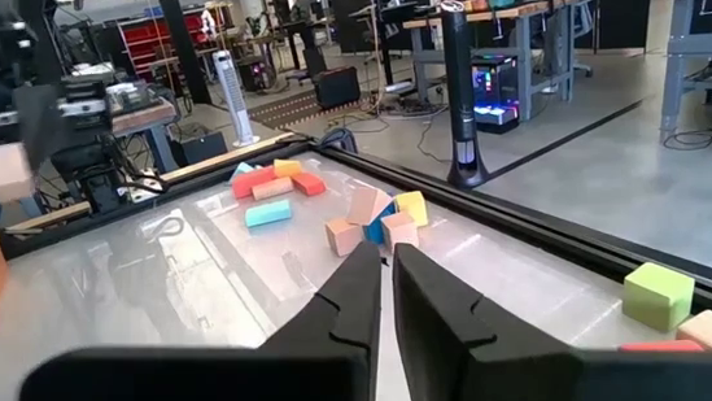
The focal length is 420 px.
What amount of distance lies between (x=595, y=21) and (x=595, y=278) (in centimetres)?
528.6

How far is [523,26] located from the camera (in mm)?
3277

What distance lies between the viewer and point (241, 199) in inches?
25.65

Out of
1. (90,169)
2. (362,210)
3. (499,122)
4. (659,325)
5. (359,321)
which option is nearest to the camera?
(359,321)

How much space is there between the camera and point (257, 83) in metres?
4.63

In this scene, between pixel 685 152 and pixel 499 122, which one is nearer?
pixel 685 152

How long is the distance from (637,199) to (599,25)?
3402 mm

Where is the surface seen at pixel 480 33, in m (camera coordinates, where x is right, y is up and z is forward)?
(1.053, 1.422, 3.561)

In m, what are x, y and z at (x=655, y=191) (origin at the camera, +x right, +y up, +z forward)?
(1.500, 0.047, 2.148)

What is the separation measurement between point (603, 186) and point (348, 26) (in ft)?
10.28

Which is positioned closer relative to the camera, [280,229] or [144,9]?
[280,229]

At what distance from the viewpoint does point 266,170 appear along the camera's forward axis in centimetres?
68.1

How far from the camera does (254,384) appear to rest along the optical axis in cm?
3.4

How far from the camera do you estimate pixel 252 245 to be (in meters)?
0.51

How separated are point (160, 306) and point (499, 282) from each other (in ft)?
1.09

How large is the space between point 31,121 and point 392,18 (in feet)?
12.38

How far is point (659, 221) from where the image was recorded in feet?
6.28

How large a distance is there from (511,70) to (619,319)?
3.54m

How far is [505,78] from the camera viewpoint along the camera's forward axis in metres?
3.51

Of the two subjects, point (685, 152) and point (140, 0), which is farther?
point (140, 0)

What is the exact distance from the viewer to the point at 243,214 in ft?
1.96

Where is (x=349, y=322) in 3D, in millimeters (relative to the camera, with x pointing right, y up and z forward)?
(-1, -19, 64)

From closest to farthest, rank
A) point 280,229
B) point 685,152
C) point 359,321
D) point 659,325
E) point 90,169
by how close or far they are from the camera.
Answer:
point 359,321, point 659,325, point 280,229, point 90,169, point 685,152
